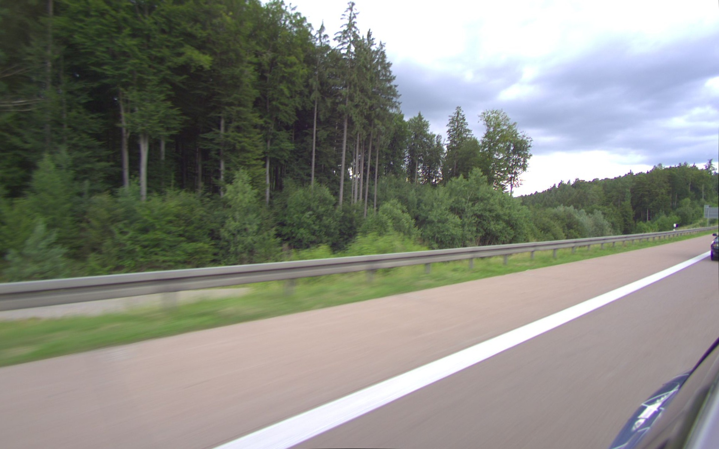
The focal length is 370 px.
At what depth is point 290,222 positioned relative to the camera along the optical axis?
44.0 m

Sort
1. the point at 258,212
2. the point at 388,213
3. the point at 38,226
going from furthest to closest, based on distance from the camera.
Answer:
the point at 388,213 → the point at 258,212 → the point at 38,226

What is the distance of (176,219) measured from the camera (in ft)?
112

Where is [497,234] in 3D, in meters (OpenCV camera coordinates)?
(24.75, 2.29, 64.22)

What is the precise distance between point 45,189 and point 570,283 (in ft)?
119

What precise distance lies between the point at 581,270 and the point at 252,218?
31196 millimetres

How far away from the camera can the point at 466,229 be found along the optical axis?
188ft

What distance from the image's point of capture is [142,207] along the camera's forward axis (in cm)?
2917

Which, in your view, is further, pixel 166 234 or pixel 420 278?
pixel 166 234

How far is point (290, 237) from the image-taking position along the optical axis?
4657 centimetres

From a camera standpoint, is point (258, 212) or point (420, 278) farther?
point (258, 212)

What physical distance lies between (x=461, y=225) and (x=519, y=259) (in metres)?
45.7

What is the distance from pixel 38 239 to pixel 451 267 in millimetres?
30361

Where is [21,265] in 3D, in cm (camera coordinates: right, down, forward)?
(-2166, 283, 2420)

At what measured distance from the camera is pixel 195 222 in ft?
113

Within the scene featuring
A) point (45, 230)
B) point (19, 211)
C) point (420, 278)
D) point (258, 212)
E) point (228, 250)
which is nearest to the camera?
point (420, 278)

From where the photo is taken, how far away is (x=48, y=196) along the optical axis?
95.7ft

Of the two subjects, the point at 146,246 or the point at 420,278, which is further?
the point at 146,246

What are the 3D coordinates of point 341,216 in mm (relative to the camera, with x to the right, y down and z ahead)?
(-1851, -482, 51663)

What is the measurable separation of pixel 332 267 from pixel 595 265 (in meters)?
9.66

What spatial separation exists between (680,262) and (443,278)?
33.6ft

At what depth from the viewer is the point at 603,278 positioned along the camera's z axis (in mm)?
9497

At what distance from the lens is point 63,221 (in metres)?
29.9
